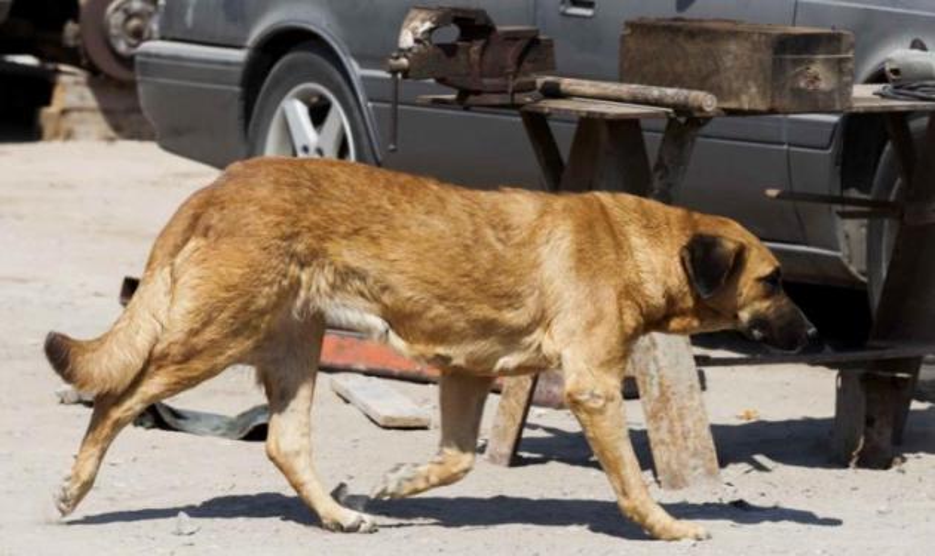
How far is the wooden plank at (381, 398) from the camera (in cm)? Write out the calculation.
Edge pixels: (335, 375), (426, 429)
Actual size ≈ 39.6 cm
Apparent size = √((426 - 335)² + (429 - 375)²) = 106 px
Focal length ≈ 4420 px
Depth = focal length · actual size / apparent size = 4420 · 39.6 / 106 = 1651.2 cm
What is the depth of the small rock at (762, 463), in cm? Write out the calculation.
Edge pixels: (750, 456), (775, 470)
Actual size ≈ 9.9 cm
Apparent size = √((775 - 750)² + (470 - 456)²) = 29 px
Depth = focal length · actual size / apparent size = 4420 · 9.9 / 29 = 1508.9 cm
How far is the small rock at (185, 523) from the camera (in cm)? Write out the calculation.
Edge pixels: (174, 526), (199, 526)
Actual size ≈ 7.1 cm
Apparent size = 199 - 174 = 25 px
Depth = focal length · actual size / apparent size = 4420 · 7.1 / 25 = 1255.3 cm
